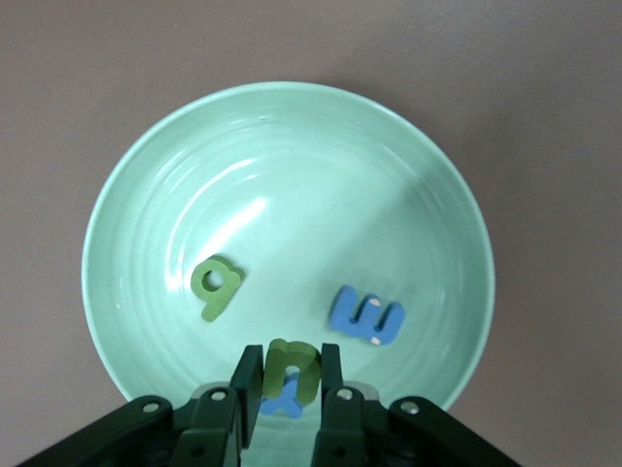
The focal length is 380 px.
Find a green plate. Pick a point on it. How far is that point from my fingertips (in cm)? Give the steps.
Where the fingertips would meet: at (290, 380), depth ≈ 16.4 cm
Green plate: at (303, 182), depth ≈ 19.3 cm
Ahead = object depth - fingertip depth = 19.3 - 16.4 = 2.9 cm
Right of the fingertips ≈ 0.5 cm
Down from the fingertips ≈ -9.0 cm
Straight-line distance = √(ahead² + right² + down²) = √(2.9² + 0.5² + (-9.0)²) = 9.5 cm
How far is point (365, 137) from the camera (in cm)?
18.0
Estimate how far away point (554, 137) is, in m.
0.189
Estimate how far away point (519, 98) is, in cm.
18.6
